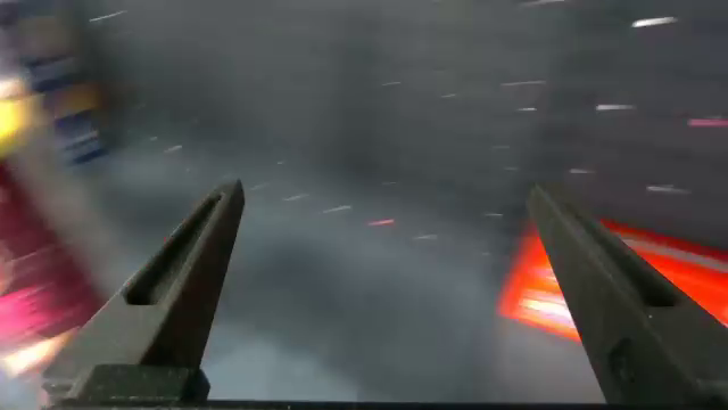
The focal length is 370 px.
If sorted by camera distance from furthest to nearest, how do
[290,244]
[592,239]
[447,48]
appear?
[290,244], [447,48], [592,239]

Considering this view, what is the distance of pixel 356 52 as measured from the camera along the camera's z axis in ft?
1.066

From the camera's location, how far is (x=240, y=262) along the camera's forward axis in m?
0.396

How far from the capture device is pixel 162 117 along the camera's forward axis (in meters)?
0.452

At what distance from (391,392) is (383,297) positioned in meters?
0.092

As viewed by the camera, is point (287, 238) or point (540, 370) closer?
point (540, 370)

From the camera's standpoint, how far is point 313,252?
0.409 meters

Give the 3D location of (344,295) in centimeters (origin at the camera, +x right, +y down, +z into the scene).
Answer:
(-1.8, 9.1, 36.9)

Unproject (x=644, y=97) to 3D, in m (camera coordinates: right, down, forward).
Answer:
(0.206, -0.078, 0.269)

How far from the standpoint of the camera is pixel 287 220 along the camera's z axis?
0.434m

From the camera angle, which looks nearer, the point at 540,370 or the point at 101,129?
the point at 540,370

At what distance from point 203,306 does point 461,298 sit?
1.031 feet

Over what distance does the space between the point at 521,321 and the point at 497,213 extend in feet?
0.341

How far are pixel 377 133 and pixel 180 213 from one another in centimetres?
26.2

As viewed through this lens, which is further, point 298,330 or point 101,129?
point 101,129

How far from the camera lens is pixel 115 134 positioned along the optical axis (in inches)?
20.13

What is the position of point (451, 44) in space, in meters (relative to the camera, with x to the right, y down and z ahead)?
(0.071, -0.128, 0.298)

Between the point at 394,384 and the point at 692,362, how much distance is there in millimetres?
267

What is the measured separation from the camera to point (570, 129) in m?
0.299

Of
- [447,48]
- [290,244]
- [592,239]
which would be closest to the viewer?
[592,239]

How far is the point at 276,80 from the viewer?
1.208 feet

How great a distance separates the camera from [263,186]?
44.9 cm

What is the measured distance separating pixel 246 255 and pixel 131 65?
26.5 cm
